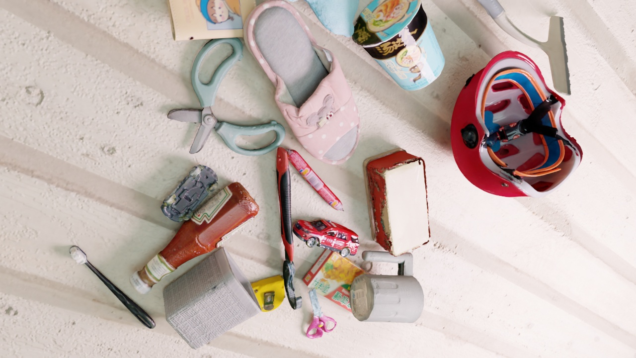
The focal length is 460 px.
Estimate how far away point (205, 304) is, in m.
0.638
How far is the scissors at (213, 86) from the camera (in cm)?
63.6
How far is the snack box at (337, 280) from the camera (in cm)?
81.9
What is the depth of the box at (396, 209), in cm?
77.5
